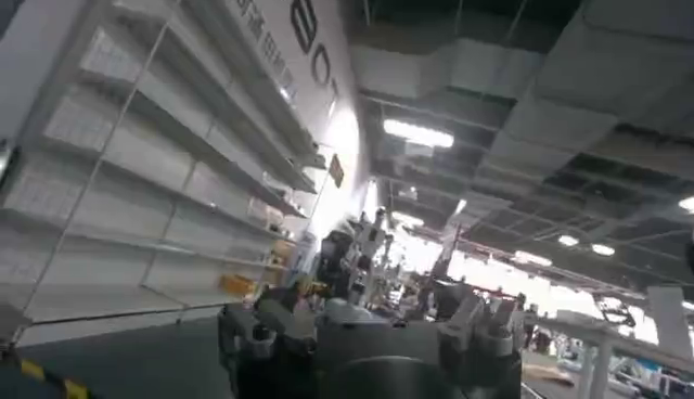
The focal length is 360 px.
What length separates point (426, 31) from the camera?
14.120 feet

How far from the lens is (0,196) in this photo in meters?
1.32

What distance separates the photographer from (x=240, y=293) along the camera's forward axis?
3.29m

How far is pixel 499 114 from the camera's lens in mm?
5077

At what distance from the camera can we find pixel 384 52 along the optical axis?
4.43 metres

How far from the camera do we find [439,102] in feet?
17.60

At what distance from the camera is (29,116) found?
4.464 ft

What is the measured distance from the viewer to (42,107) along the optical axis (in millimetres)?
1377
